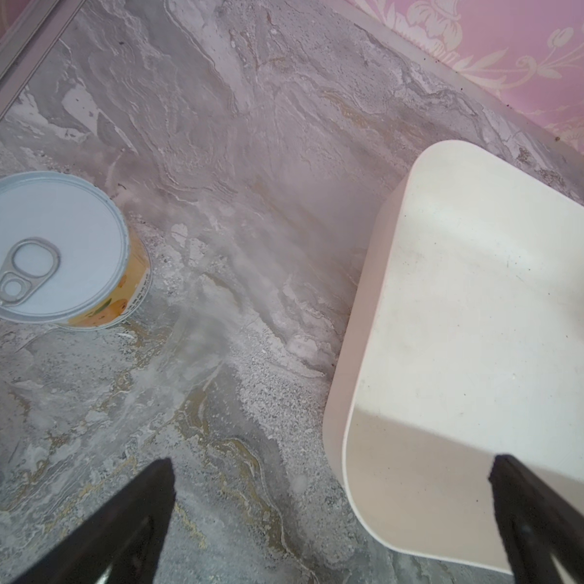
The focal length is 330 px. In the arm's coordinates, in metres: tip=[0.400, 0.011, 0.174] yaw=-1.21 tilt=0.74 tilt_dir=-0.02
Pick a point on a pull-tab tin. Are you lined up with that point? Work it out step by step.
Pull-tab tin: at (42, 248)
Going straight down, the gripper lands at: (267, 406)
Gap right in the picture ≈ -0.123 m
Gap up in the picture ≈ 0.084 m
Picture right, in the arm's axes = (cos(yaw), sin(yaw)) = (cos(-1.21), sin(-1.21)) = (0.353, -0.936)
Picture up, in the arm's axes = (-sin(yaw), cos(yaw)) = (0.936, 0.353)
Move = gap right · picture right + gap up · picture up = -0.123 · (0.353, -0.936) + 0.084 · (0.936, 0.353) = (0.035, 0.145) m
Target = tip + move = (0.400, 0.011) + (0.035, 0.145) = (0.435, 0.156) m
Length of the move = √(0.035² + 0.145²) = 0.149 m
Lined up (within 0.02 m)? 0.149 ≥ 0.02, so no
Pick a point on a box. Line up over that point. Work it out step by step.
Box: at (503, 328)
Going straight down, the gripper lands at: (267, 406)
Gap right in the picture ≈ 0.221 m
Gap up in the picture ≈ 0.058 m
Picture right, in the arm's axes = (cos(yaw), sin(yaw)) = (cos(-1.21), sin(-1.21)) = (0.353, -0.936)
Picture up, in the arm's axes = (-sin(yaw), cos(yaw)) = (0.936, 0.353)
Move = gap right · picture right + gap up · picture up = 0.221 · (0.353, -0.936) + 0.058 · (0.936, 0.353) = (0.132, -0.186) m
Target = tip + move = (0.400, 0.011) + (0.132, -0.186) = (0.532, -0.175) m
Length of the move = √(0.132² + (-0.186)²) = 0.228 m
Lined up to begin with (within 0.02 m)? 0.228 ≥ 0.02, so no
